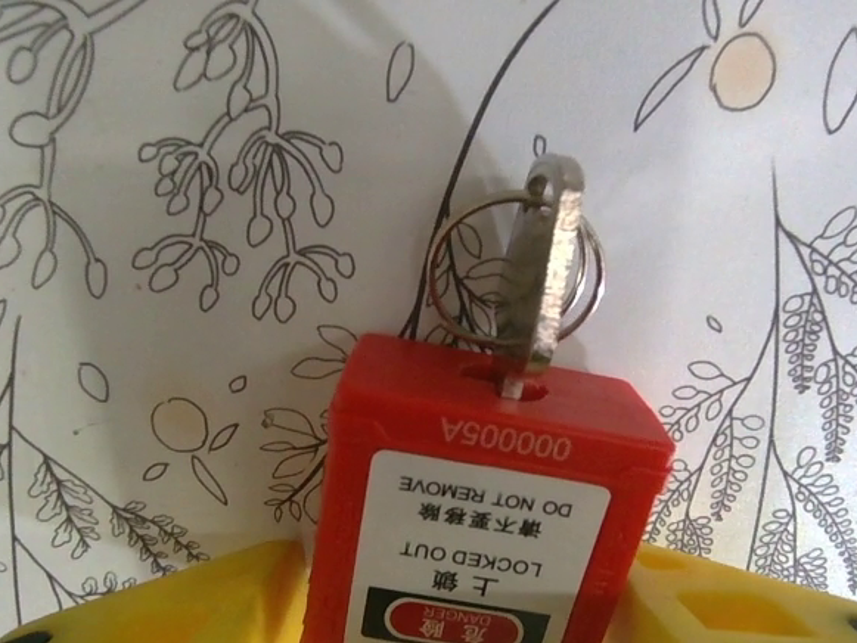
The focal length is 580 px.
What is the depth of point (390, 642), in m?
0.07
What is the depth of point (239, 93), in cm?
7.2
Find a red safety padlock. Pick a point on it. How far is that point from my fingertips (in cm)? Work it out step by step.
Where the fingertips would meet: at (443, 565), depth ≈ 9.4 cm
Red safety padlock: at (491, 482), depth ≈ 6.6 cm
Forward = object depth - fingertip depth = 6.6 - 9.4 = -2.8 cm
Right of the fingertips ≈ 0.5 cm
Down from the fingertips ≈ -2.0 cm
Total distance = sqrt(forward^2 + right^2 + down^2) = sqrt((-2.8)^2 + 0.5^2 + (-2.0)^2) = 3.5 cm
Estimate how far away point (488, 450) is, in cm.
6.5
